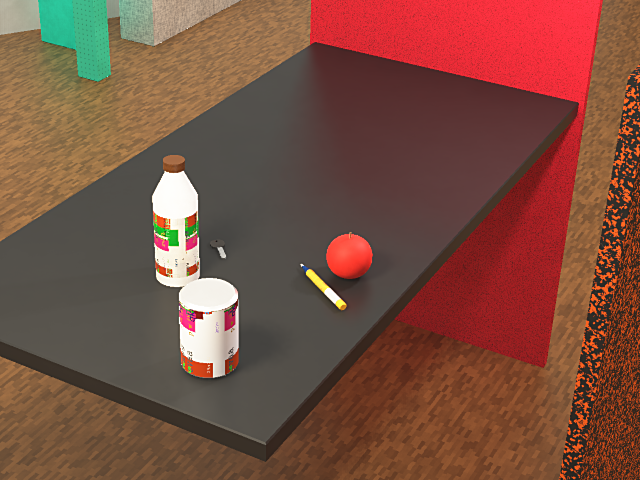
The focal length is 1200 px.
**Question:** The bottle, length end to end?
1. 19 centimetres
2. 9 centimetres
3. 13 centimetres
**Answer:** 1

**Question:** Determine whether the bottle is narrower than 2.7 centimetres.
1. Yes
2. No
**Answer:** 2

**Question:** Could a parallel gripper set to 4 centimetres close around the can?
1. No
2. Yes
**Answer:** 1

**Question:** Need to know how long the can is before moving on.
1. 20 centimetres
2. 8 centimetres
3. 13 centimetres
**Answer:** 3

